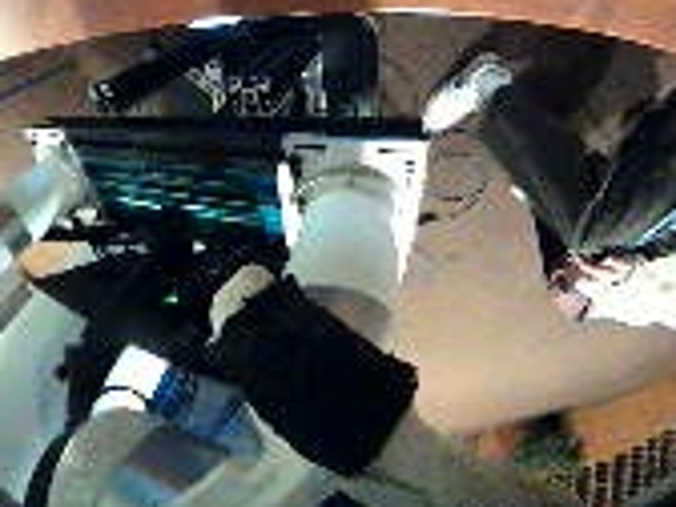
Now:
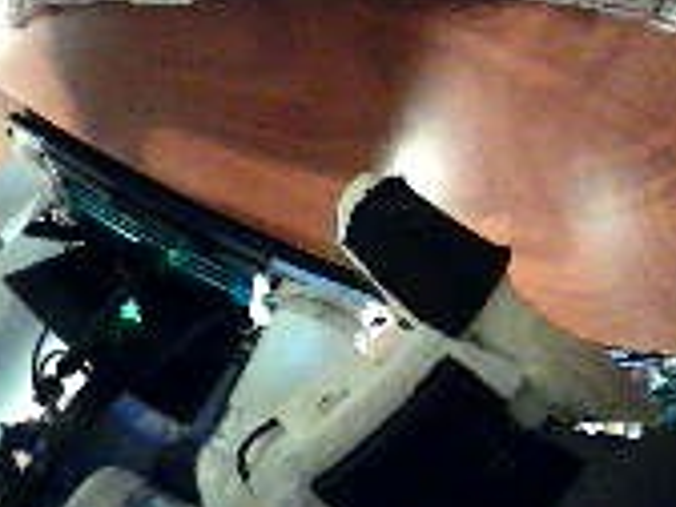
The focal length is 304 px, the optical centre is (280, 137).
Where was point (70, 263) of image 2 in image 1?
[108, 266]
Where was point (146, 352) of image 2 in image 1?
[185, 320]
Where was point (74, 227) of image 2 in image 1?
[106, 226]
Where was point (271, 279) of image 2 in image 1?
[291, 166]
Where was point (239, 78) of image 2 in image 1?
out of view
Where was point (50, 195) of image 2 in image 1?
[76, 191]
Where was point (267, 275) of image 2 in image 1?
[286, 163]
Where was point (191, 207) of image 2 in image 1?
[202, 125]
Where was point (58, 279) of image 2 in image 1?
[93, 278]
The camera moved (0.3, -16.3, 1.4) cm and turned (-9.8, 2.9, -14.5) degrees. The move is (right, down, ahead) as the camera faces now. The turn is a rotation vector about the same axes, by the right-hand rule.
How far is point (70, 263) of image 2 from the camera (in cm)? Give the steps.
Same point in image 1: (108, 266)
Lens distortion: too large to triangulate
Depth by eye: about 45.4 cm
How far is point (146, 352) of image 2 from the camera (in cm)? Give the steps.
Same point in image 1: (185, 320)
Lens distortion: too large to triangulate
Depth by eye: about 33.7 cm
